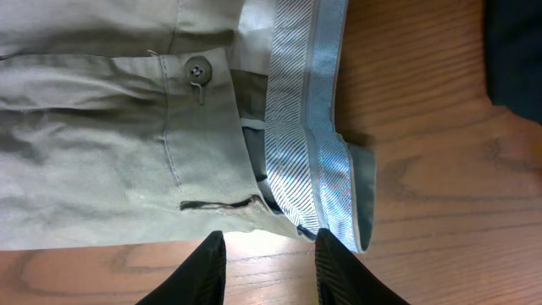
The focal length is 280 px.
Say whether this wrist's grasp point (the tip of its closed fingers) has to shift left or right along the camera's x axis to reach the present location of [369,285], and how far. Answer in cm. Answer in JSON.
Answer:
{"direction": "right", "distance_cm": 2.2}

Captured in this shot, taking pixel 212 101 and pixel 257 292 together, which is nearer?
pixel 212 101

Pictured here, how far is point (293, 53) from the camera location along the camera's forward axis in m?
0.16

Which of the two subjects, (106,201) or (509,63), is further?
(106,201)

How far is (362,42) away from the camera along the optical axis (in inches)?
6.72

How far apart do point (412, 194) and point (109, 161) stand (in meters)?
0.22

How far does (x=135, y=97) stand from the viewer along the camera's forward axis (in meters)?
0.18

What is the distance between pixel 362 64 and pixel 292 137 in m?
0.07

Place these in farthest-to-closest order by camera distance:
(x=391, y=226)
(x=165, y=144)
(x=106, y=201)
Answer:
1. (x=391, y=226)
2. (x=106, y=201)
3. (x=165, y=144)

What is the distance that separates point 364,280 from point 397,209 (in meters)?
0.18

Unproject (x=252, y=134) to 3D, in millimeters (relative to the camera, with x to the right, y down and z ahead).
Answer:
(-10, -11, 172)

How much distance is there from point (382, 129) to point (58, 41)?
0.717 feet

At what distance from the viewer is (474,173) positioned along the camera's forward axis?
206 millimetres

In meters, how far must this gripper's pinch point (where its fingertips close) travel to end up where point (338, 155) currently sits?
0.08

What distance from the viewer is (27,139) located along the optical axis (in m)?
0.18

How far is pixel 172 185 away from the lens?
0.18m

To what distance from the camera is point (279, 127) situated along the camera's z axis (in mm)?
160

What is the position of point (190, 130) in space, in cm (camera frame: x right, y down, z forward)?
(-4.9, -1.3, 17.3)

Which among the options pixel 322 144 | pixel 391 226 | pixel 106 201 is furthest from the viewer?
pixel 391 226

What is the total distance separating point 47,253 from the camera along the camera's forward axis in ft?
0.76

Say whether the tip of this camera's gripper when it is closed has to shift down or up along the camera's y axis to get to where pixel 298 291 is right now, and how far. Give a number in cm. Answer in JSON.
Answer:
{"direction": "down", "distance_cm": 9.2}

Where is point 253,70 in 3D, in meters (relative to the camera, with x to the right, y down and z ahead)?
(-0.009, -0.050, 0.170)

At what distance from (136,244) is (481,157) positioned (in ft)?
0.91

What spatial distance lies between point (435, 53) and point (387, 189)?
0.10 metres

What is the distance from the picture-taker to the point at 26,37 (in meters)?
0.17

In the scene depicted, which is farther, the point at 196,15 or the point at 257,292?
the point at 257,292

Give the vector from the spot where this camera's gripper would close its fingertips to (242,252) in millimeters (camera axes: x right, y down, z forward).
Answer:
(-22, 50, 137)
